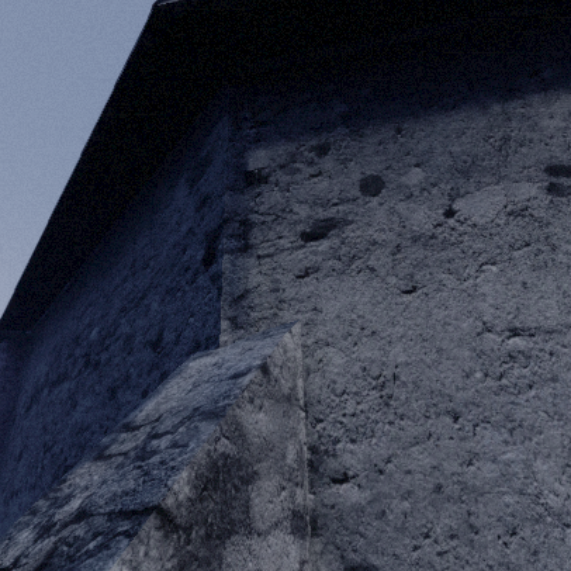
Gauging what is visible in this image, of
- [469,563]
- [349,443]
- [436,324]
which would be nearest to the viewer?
[469,563]

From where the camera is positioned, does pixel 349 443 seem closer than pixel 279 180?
Yes

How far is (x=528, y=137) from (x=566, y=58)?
0.69 meters

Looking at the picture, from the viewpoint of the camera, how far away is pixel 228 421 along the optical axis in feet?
5.11

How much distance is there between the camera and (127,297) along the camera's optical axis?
388cm

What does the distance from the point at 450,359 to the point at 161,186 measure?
9.66ft

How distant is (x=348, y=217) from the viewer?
266 centimetres

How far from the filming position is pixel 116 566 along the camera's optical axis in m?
1.02

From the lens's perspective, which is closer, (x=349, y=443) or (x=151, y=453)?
(x=151, y=453)

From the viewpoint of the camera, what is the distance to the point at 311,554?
186 cm

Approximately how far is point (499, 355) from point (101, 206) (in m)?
3.97

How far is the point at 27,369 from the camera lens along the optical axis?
6.62 metres

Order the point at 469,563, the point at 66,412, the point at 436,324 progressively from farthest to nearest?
the point at 66,412 → the point at 436,324 → the point at 469,563

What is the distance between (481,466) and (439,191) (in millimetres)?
1486

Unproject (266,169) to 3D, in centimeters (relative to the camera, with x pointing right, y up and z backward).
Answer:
(-13, 75, -296)

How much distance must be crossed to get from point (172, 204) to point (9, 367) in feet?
16.8

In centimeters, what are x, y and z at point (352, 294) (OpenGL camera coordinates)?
(35, -5, -241)

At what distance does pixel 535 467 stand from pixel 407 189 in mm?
1580

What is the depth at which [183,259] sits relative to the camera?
10.3ft

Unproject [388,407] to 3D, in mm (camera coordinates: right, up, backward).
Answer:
(481, -574, -2096)

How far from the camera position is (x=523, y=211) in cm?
246

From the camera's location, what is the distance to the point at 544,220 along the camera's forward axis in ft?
7.93

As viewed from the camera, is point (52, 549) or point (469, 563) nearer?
point (52, 549)
